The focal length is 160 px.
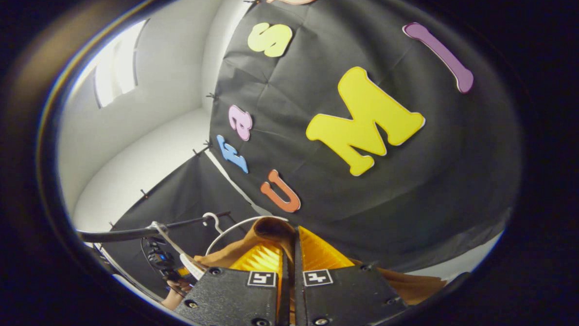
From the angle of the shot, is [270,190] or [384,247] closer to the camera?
[384,247]

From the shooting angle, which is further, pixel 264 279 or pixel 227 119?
pixel 227 119

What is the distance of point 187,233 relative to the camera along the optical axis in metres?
0.877

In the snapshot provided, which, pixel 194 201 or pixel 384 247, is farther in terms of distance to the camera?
pixel 194 201

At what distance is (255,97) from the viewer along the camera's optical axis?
65.9 centimetres

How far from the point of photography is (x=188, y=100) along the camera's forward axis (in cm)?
171.2

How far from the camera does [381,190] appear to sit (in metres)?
0.498

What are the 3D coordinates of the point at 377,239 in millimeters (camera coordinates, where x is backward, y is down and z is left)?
(-622, 448, -458)

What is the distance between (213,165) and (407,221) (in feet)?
4.548

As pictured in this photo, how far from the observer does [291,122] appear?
0.605 m

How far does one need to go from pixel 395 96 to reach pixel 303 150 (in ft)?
1.405

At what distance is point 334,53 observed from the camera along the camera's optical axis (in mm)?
356

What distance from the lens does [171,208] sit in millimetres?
910

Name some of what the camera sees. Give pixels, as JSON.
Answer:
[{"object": "rail", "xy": [122, 235]}]

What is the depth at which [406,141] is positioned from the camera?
36.5 centimetres

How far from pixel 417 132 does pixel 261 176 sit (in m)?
0.836

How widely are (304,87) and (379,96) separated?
0.263m

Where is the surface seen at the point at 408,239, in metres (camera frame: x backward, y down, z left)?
(-0.504, 0.418, -0.582)
